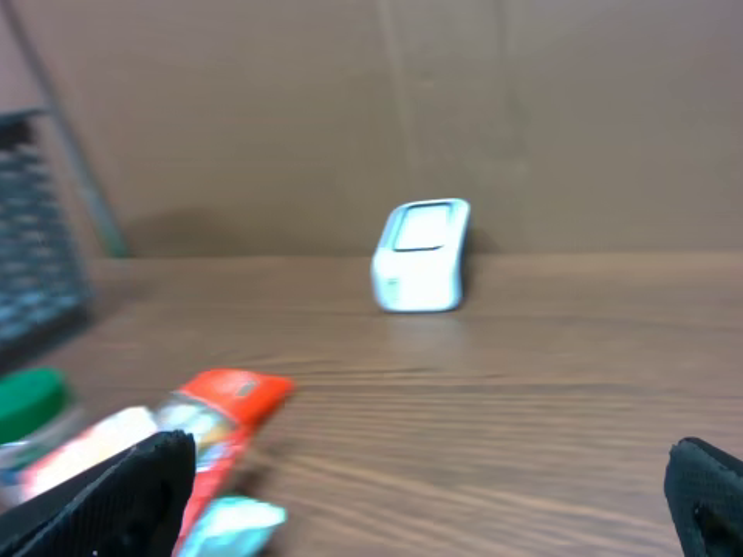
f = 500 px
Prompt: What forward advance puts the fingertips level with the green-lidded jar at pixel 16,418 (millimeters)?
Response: 201 millimeters ahead.

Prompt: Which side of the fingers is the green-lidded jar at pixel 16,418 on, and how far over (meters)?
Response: Close to 0.290 meters left.

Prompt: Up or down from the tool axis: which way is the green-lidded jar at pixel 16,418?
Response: Go down.

